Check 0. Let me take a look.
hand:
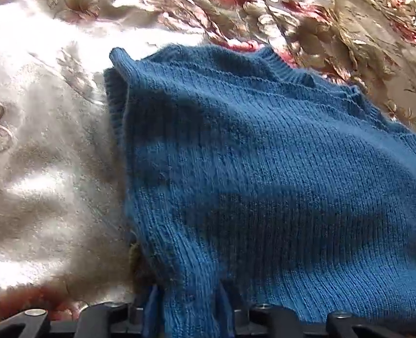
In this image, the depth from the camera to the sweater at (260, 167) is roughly 0.195 meters.
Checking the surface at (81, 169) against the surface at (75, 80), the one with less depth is the surface at (81, 169).
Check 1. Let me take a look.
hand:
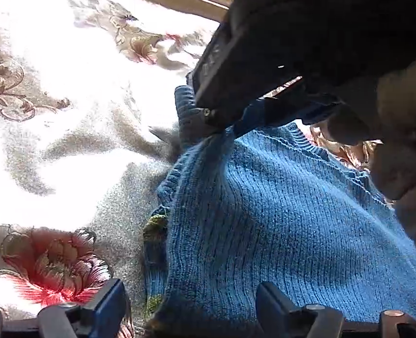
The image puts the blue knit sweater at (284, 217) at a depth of 0.222 meters.
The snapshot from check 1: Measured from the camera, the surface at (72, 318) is 0.094 meters away.
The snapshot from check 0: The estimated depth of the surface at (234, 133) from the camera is 0.206 meters.
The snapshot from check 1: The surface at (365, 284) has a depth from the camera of 0.231 meters.
